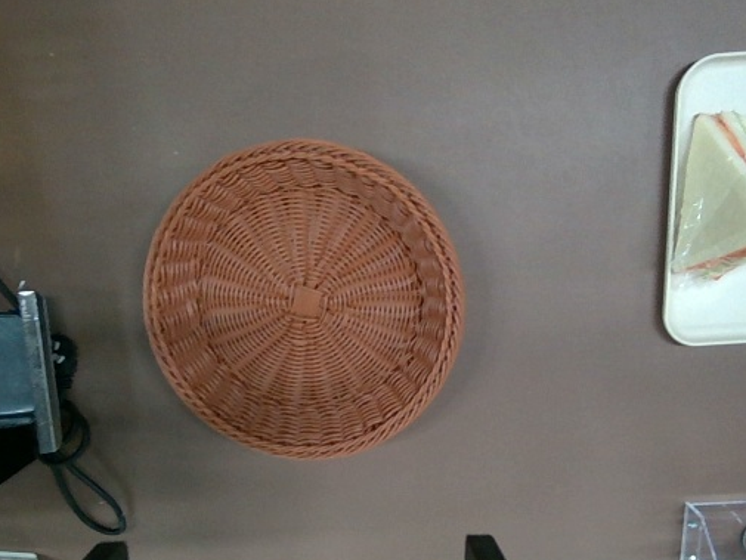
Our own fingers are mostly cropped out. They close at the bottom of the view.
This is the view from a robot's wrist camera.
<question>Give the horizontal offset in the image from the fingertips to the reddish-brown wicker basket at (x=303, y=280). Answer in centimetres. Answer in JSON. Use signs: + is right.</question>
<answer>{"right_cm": -5.8}</answer>
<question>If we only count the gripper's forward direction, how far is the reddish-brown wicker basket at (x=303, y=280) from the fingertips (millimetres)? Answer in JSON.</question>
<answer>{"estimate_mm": 408}</answer>
